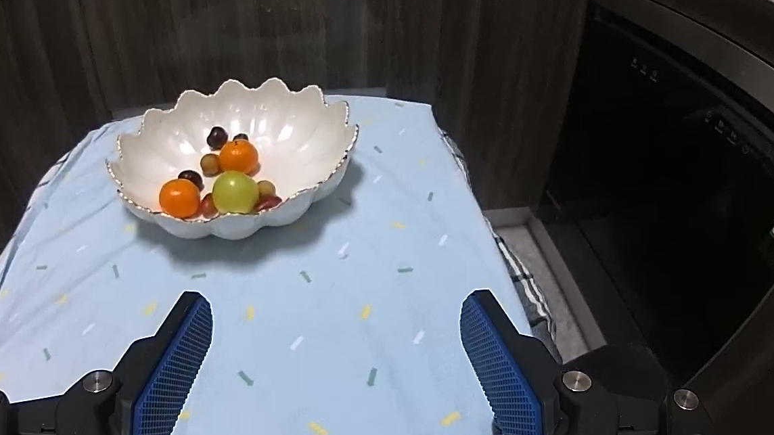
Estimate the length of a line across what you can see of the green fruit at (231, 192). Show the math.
Physical size: about 4.7 cm
Endpoints: (212, 192), (258, 192)
Size in the image = 258 - 212 = 46 px
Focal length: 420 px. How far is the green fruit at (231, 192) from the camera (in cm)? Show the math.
Depth = focal length * physical size / size in the image = 420 * 4.7 / 46 = 42.9 cm
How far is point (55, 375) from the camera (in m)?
0.27
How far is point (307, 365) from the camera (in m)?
0.30
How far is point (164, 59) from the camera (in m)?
0.74
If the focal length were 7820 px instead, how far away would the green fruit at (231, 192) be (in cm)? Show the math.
Depth = focal length * physical size / size in the image = 7820 * 4.7 / 46 = 799.0 cm
